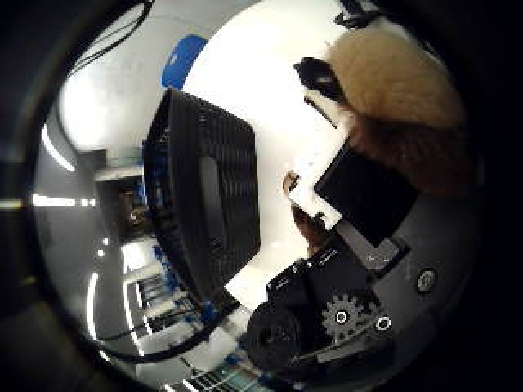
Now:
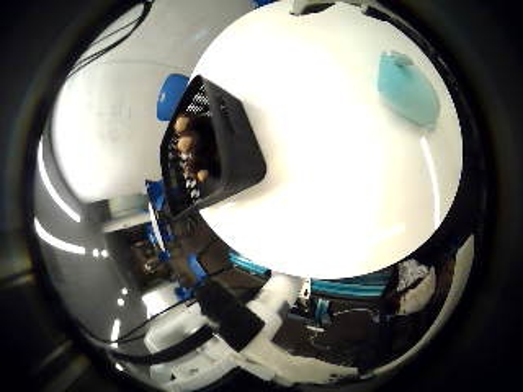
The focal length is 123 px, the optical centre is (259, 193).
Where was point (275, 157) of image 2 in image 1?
[273, 248]
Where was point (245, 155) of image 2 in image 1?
[234, 264]
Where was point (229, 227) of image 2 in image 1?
hidden
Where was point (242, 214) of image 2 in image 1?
hidden
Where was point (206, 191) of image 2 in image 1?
hidden
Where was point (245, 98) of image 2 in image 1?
[262, 134]
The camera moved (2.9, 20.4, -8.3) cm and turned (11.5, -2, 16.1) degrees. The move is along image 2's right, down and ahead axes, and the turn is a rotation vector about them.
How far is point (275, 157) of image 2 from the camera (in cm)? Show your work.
Match in image 1: (273, 248)
Lens distortion: small
With the camera's turn undone = (273, 248) rotated by (-11.5, 2, -16.1) degrees = (300, 273)
Shift in y = 273 − 157 = 116 px
Pixels from centre = 273 − 193 = 80 px
Depth = (focal length × move down − pixels from centre × move ahead) / shift = (123 × 20.4 − 80 × (-8.3)) / 116 = (2509.2 − (-664)) / 116 = 3173.2 / 116 = 27.4 cm
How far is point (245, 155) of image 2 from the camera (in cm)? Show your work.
Match in image 1: (234, 264)
Lens distortion: too large to triangulate
Estimated depth ≈ 21.6 cm
